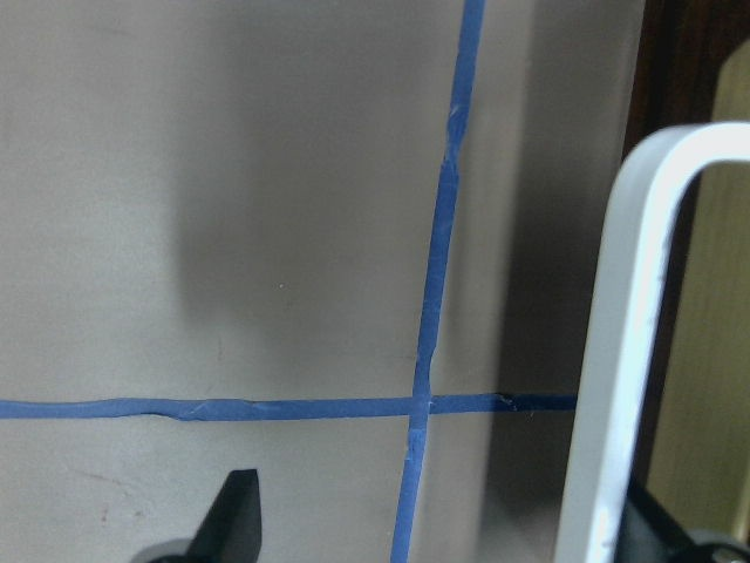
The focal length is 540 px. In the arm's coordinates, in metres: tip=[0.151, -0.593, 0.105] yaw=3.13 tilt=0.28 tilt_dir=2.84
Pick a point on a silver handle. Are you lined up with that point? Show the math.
Silver handle: at (614, 352)
Where the gripper would land: (341, 357)
Offset right in the image ≈ 0.059 m
Offset up in the image ≈ 0.035 m
Image right, in the arm's axes = (cos(yaw), sin(yaw)) = (cos(3.13), sin(3.13)) = (-1.000, 0.012)
Image up, in the arm's axes = (-sin(yaw), cos(yaw)) = (-0.012, -1.000)
Move = offset right * image right + offset up * image up = 0.059 * (-1.000, 0.012) + 0.035 * (-0.012, -1.000) = (-0.059, -0.034) m
Target = tip + move = (0.151, -0.593) + (-0.059, -0.034) = (0.092, -0.627) m
Distance to move = sqrt((-0.059)^2 + (-0.034)^2) = 0.068 m
Lined up (within 0.02 m)? 0.068 >= 0.02, so no
